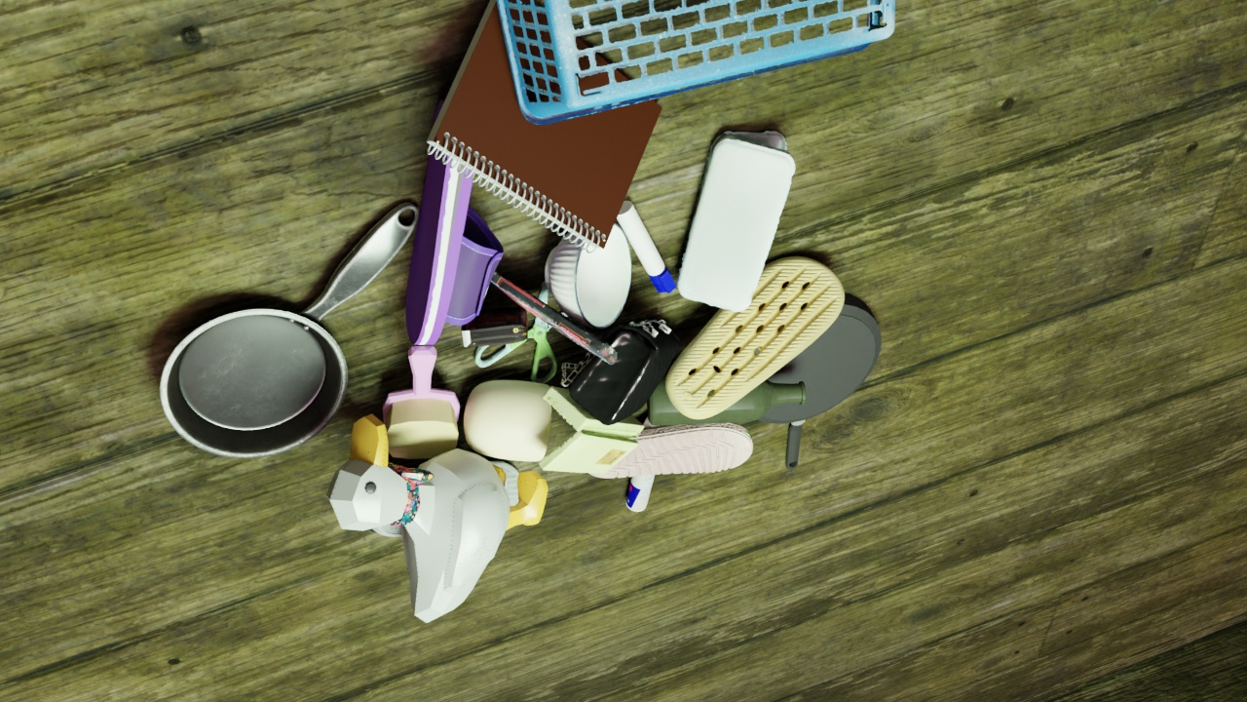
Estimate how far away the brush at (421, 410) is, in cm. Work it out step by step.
Edges: (421, 346), (421, 460)
Actual span across the view: about 13.2 cm
Span in pixels = 460 - 346 = 114 px
Focal length: about 890 px
Distance = focal length * actual span / span in pixels = 890 * 13.2 / 114 = 103.1 cm
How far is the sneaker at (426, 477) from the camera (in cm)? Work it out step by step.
Edges: (374, 530), (518, 471)
Actual span across the view: about 20.5 cm
Span in pixels = sqrt((518 - 374)^2 + (530 - 471)^2) = 156 px
Distance = focal length * actual span / span in pixels = 890 * 20.5 / 156 = 117.0 cm
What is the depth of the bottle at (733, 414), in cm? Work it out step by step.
Edges: (648, 405), (804, 401)
Actual span across the view: about 20.6 cm
Span in pixels = sqrt((804 - 648)^2 + (405 - 401)^2) = 156 px
Distance = focal length * actual span / span in pixels = 890 * 20.6 / 156 = 117.5 cm
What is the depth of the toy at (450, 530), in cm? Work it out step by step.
Edges: (350, 453), (540, 521)
Actual span across the view: about 23.4 cm
Span in pixels = sqrt((540 - 350)^2 + (521 - 453)^2) = 202 px
Distance = focal length * actual span / span in pixels = 890 * 23.4 / 202 = 103.1 cm
